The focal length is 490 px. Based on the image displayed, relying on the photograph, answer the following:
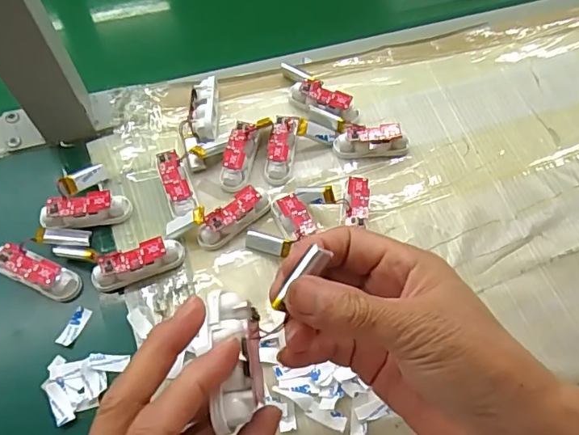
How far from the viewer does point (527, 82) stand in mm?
445

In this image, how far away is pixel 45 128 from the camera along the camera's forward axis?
0.391 metres

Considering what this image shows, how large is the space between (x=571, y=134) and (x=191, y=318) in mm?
372

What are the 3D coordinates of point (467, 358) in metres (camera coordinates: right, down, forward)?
(0.072, 0.057, 0.195)

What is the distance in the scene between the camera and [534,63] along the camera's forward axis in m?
0.454

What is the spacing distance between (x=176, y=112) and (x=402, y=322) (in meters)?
0.289

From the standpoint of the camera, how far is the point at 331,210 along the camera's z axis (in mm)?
379

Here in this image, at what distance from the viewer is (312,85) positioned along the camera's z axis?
411 mm

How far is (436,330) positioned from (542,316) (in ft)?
0.610

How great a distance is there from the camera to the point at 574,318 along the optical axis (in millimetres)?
340

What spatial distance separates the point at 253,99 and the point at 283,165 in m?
0.082

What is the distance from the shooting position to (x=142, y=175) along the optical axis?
15.39 inches

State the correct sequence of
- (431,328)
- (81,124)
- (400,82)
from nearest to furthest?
(431,328)
(81,124)
(400,82)

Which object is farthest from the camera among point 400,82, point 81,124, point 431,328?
point 400,82

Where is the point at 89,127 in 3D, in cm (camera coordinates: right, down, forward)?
(-16.1, -7.3, 40.2)

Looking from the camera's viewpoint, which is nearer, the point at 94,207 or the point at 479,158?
the point at 94,207

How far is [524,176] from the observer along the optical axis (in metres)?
0.397

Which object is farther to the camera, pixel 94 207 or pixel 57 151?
pixel 57 151

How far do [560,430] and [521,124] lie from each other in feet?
0.978

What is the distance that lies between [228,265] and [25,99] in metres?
0.187

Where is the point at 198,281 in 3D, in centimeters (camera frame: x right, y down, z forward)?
(-6.5, 4.6, 35.0)

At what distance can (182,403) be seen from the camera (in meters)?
0.188

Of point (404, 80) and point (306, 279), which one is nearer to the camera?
point (306, 279)
